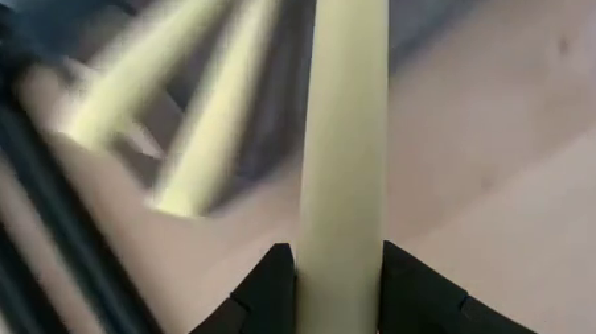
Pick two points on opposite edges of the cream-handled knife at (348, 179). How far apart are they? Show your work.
True size: about 1.8 cm
Edge pixels: (302, 176), (385, 182)
Apparent size = sqrt((385 - 302)^2 + (182 - 176)^2) = 83 px
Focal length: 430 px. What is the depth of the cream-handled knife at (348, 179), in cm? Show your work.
Distance from the camera = focal length * true size / apparent size = 430 * 1.8 / 83 = 9.3 cm
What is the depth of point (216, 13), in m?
0.17
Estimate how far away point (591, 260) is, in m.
0.20
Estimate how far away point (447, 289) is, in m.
0.08
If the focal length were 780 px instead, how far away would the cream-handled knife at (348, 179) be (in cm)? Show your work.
Distance from the camera = focal length * true size / apparent size = 780 * 1.8 / 83 = 16.9 cm
